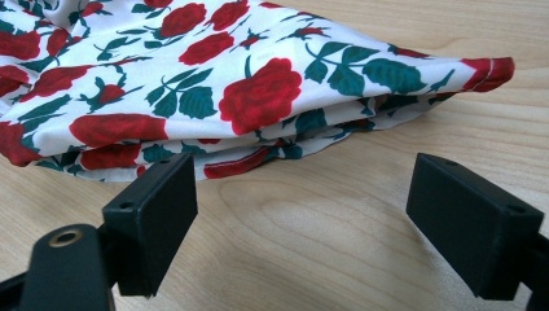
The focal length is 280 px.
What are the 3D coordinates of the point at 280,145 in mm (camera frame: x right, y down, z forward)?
(3, -4, 128)

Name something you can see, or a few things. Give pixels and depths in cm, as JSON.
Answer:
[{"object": "cloth", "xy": [259, 91], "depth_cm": 10.6}]

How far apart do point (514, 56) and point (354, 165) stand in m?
0.102

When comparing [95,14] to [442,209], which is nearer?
[442,209]

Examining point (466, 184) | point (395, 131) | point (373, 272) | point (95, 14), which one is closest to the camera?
point (466, 184)

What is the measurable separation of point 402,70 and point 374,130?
0.132 ft

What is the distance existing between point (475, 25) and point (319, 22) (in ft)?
0.321

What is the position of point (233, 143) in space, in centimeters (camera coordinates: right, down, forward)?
(-1.7, -0.5, 11.6)

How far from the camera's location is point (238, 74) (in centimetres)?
11.7

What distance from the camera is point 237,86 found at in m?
0.112

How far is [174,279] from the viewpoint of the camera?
0.108 metres

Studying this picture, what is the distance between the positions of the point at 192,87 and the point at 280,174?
0.054m

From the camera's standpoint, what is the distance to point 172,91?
0.407 ft

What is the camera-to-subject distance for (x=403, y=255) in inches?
3.95

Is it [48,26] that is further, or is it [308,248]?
[48,26]

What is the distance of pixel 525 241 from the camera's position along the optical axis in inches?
2.38

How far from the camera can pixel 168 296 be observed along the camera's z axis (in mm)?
104

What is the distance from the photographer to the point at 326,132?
0.128 meters
